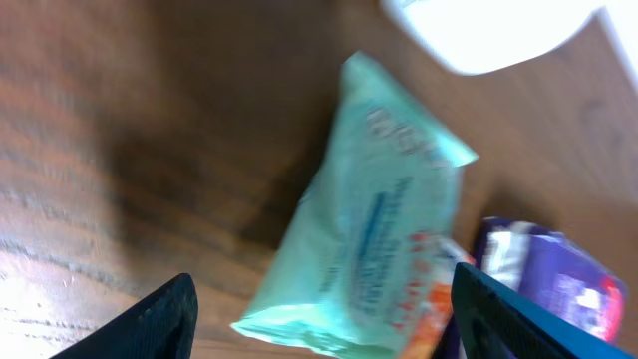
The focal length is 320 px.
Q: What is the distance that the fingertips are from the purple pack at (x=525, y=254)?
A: roughly 17.4 centimeters
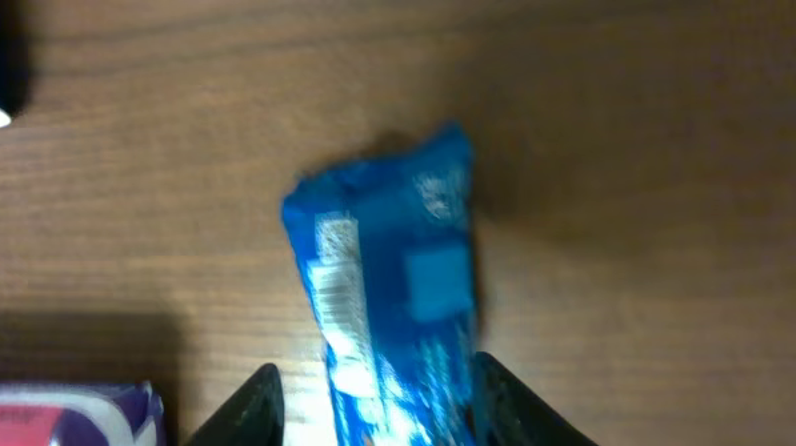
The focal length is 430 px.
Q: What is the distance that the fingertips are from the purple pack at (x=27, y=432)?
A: roughly 11.4 centimeters
